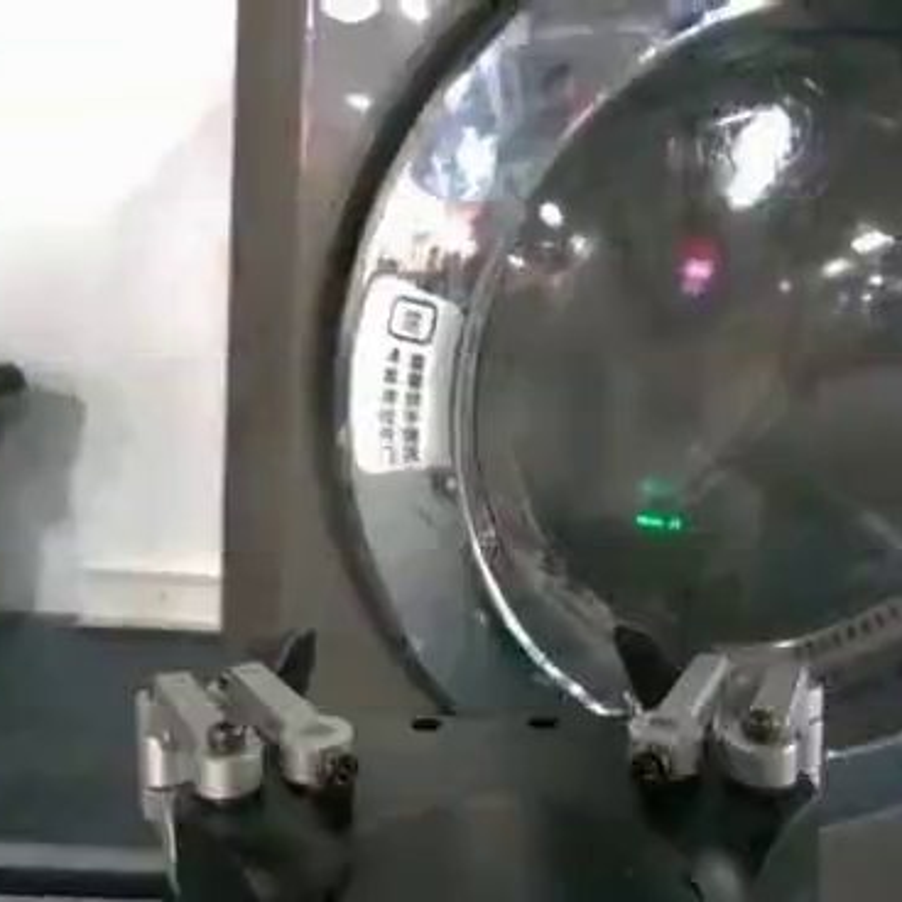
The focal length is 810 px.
How much length does the white sticker have?
A: 102 millimetres B: 217 millimetres
A
How wide is the white sticker, so I know how far to open the claw?
A: 54 millimetres B: 23 millimetres C: 35 millimetres
A
